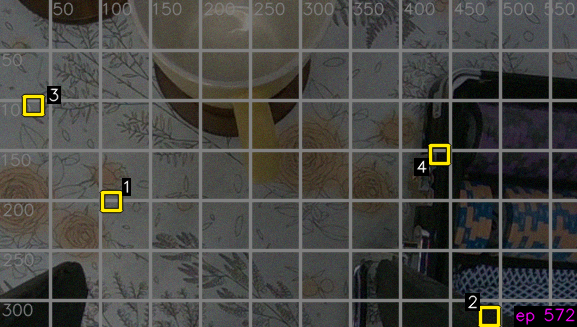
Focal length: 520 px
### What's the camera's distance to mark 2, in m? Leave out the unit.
0.102

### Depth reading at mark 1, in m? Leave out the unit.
0.295

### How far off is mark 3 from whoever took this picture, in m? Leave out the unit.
0.293

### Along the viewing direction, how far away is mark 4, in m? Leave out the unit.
0.281

